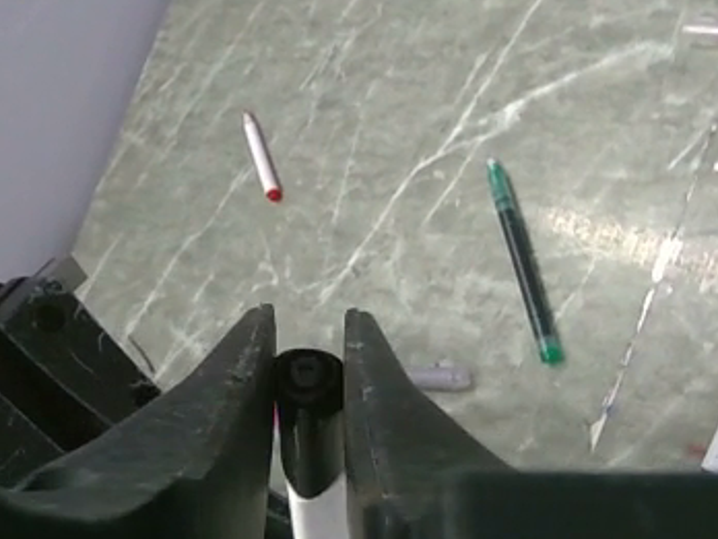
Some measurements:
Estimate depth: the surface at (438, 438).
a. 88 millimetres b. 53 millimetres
a
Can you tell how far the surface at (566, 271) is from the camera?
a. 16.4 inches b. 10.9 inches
a
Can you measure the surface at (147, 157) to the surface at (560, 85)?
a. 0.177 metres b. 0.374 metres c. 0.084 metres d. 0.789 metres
b
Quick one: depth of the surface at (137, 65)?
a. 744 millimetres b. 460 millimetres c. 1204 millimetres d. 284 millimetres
a
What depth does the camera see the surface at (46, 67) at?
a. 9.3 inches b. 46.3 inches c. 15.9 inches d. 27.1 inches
d
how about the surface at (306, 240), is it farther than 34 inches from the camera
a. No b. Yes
a
